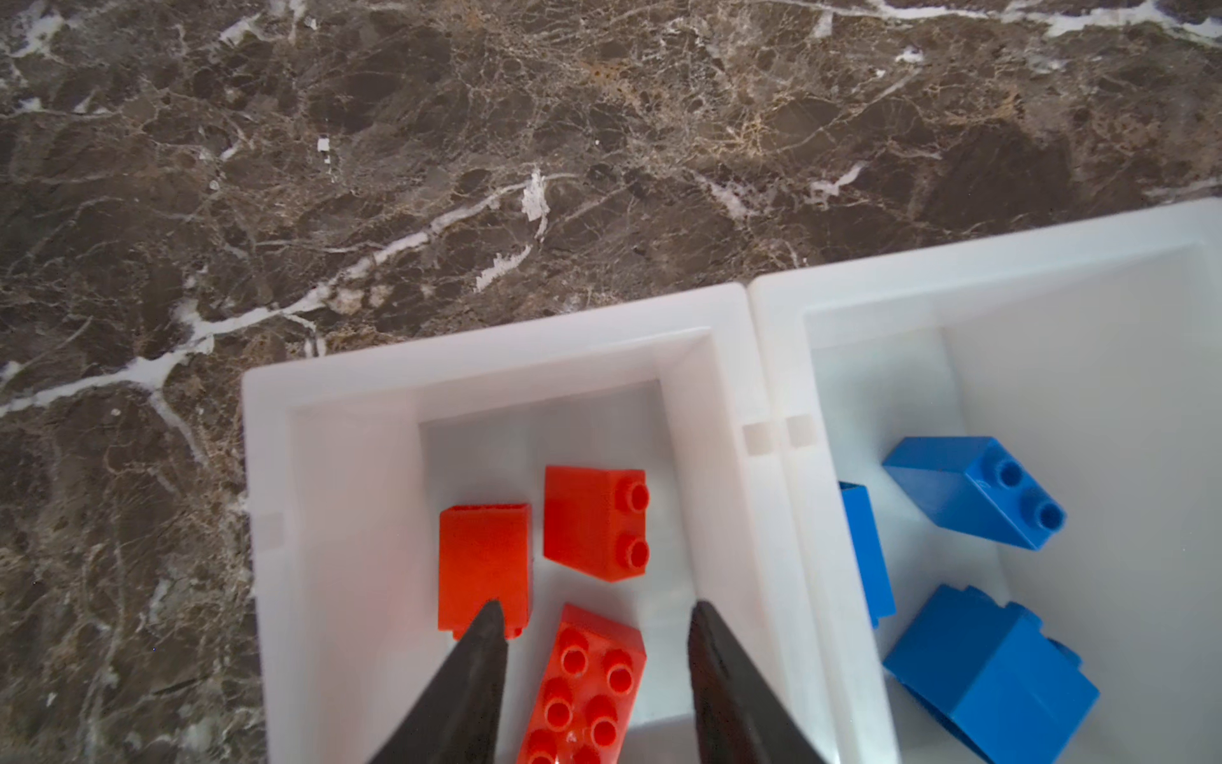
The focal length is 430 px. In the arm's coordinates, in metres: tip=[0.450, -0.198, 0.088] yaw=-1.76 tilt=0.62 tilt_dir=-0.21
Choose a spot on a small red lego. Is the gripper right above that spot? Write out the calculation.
Small red lego: pixel (485, 534)
Spot straight below the gripper: (590, 566)
Gap right in the picture ≈ -0.037 m
Gap up in the picture ≈ 0.009 m
Picture right, in the arm's axes = (cos(yaw), sin(yaw)) = (cos(-1.76), sin(-1.76)) = (-0.188, -0.982)
Picture up, in the arm's axes = (-sin(yaw), cos(yaw)) = (0.982, -0.188)
Move = gap right × picture right + gap up × picture up = -0.037 × (-0.188, -0.982) + 0.009 × (0.982, -0.188) = (0.016, 0.035) m
Target = tip + move = (0.450, -0.198) + (0.016, 0.035) = (0.466, -0.163) m
Length of the move = √(0.016² + 0.035²) = 0.038 m
Lined up (within 0.02 m)? 0.038 ≥ 0.02, so no
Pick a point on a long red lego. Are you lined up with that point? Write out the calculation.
Long red lego: pixel (596, 664)
Spot straight below the gripper: (590, 566)
Gap right in the picture ≈ 0.002 m
Gap up in the picture ≈ -0.031 m
Picture right, in the arm's axes = (cos(yaw), sin(yaw)) = (cos(-1.76), sin(-1.76)) = (-0.188, -0.982)
Picture up, in the arm's axes = (-sin(yaw), cos(yaw)) = (0.982, -0.188)
Move = gap right × picture right + gap up × picture up = 0.002 × (-0.188, -0.982) + (-0.031) × (0.982, -0.188) = (-0.031, 0.004) m
Target = tip + move = (0.450, -0.198) + (-0.031, 0.004) = (0.419, -0.194) m
Length of the move = √((-0.031)² + 0.004²) = 0.031 m
Lined up (within 0.02 m)? 0.031 ≥ 0.02, so no
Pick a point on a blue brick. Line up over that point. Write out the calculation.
Blue brick: pixel (961, 479)
Spot straight below the gripper: (590, 566)
Gap right in the picture ≈ 0.120 m
Gap up in the picture ≈ 0.026 m
Picture right, in the arm's axes = (cos(yaw), sin(yaw)) = (cos(-1.76), sin(-1.76)) = (-0.188, -0.982)
Picture up, in the arm's axes = (-sin(yaw), cos(yaw)) = (0.982, -0.188)
Move = gap right × picture right + gap up × picture up = 0.120 × (-0.188, -0.982) + 0.026 × (0.982, -0.188) = (0.003, -0.123) m
Target = tip + move = (0.450, -0.198) + (0.003, -0.123) = (0.453, -0.321) m
Length of the move = √(0.003² + (-0.123)²) = 0.123 m
Lined up before moving (within 0.02 m)? 0.123 ≥ 0.02, so no
